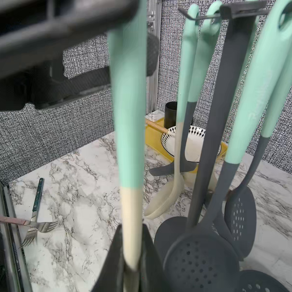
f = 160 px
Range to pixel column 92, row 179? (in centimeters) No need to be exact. 53 centimeters
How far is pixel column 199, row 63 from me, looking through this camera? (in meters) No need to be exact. 0.18 meters
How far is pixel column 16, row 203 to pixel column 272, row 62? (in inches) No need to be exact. 24 inches
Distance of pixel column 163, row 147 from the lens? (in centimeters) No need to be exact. 62 centimeters
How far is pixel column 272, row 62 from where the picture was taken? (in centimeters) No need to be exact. 11 centimeters
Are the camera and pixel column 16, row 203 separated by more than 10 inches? Yes
